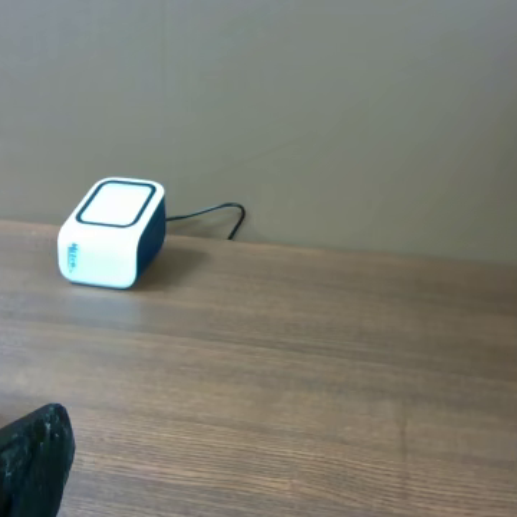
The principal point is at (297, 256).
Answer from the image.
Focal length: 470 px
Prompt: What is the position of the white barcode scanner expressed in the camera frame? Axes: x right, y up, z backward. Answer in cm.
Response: -19.8, 2.7, -49.5

